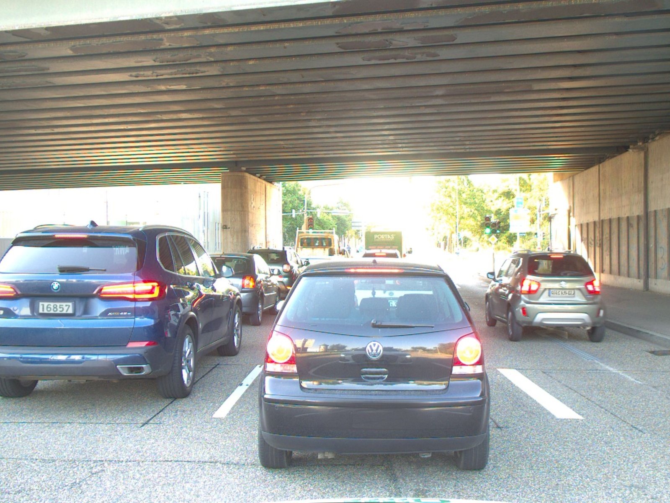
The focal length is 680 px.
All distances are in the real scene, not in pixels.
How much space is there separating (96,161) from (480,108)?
17449mm

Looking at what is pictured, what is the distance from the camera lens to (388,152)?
26.5 metres

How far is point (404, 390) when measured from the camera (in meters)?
4.27

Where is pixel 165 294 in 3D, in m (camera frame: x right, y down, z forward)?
(-1.65, 0.40, 6.63)

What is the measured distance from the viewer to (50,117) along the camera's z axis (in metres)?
18.8

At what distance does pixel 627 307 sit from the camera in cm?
1619

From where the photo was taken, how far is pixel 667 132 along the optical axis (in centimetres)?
2132

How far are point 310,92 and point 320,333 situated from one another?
40.3 feet

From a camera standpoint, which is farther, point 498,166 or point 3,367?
point 498,166

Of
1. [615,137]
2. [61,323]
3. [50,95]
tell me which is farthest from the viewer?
[615,137]

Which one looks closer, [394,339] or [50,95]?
[394,339]

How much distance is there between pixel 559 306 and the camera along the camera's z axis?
11104 mm

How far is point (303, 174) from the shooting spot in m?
34.4

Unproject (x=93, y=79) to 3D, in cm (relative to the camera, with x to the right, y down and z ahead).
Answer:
(-515, -351, 1462)

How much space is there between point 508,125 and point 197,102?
9.35 m

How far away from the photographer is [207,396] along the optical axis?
7.23 meters

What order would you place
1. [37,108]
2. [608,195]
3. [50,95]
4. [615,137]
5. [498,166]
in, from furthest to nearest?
[498,166] → [608,195] → [615,137] → [37,108] → [50,95]

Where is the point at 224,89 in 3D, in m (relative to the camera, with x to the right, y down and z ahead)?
(-2.60, -3.64, 16.01)

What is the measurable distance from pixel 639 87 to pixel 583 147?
12087mm

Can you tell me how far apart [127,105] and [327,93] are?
5080mm

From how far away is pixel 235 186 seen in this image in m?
30.3

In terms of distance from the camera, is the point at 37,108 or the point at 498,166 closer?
the point at 37,108

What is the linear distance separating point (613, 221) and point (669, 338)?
47.8ft
